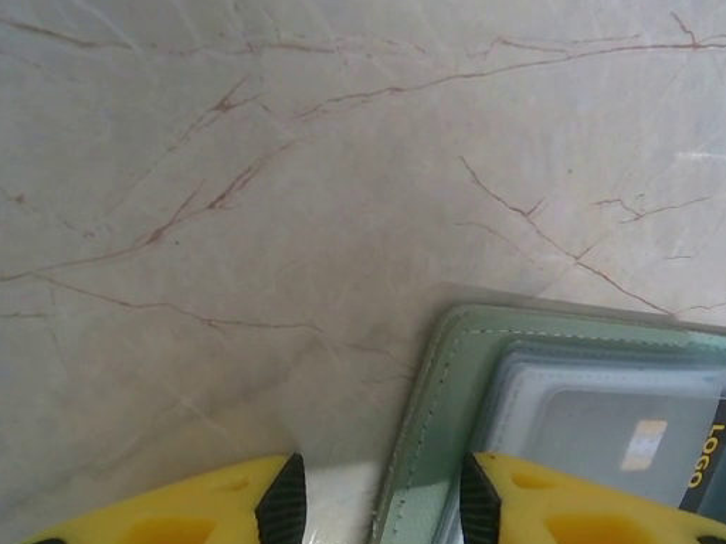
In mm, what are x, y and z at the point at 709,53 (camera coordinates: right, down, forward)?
(58, -37, 91)

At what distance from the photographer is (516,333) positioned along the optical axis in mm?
97

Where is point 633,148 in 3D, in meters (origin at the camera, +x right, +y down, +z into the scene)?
(0.046, -0.021, 0.092)

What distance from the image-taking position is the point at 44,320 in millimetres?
70

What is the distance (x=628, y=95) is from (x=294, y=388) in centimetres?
7.1

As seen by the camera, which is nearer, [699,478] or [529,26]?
[529,26]

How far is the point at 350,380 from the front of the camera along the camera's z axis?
0.291ft

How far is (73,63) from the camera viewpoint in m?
0.061

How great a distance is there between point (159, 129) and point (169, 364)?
0.032 meters

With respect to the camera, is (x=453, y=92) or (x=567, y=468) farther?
(x=567, y=468)

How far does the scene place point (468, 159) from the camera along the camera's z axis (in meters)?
0.082

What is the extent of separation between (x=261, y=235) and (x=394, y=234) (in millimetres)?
20

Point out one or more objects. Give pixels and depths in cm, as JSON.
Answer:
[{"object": "card holder", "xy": [424, 439], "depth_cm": 9.7}]

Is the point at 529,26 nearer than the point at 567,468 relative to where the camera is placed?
Yes

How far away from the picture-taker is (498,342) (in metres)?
0.096

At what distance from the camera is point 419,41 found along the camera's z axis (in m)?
0.074

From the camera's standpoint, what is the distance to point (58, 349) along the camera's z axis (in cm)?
7.1

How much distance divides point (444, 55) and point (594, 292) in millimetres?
52
